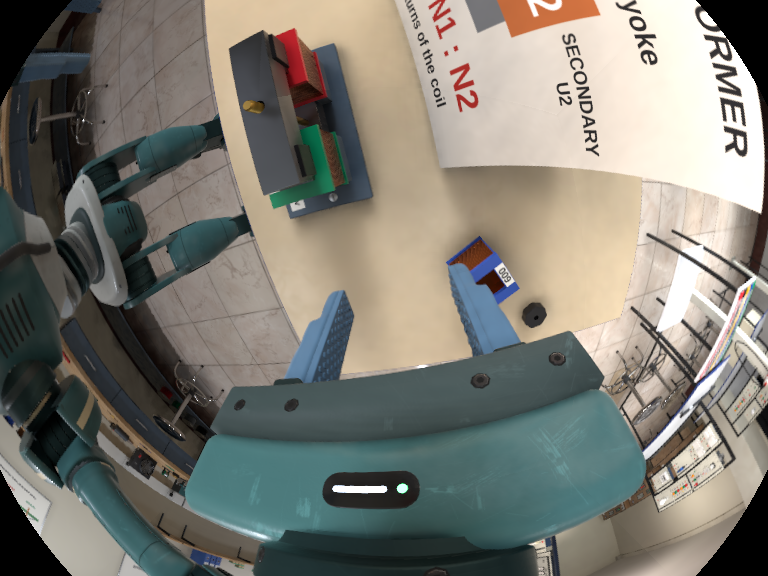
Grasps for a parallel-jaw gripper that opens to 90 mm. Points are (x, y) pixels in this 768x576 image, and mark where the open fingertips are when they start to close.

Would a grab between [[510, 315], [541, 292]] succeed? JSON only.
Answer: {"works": false, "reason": "slips"}

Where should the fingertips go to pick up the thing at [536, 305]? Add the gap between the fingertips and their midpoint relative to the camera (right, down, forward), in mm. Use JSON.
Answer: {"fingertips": [[516, 323], [545, 299]], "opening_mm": 60, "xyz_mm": [228, 36, 349]}

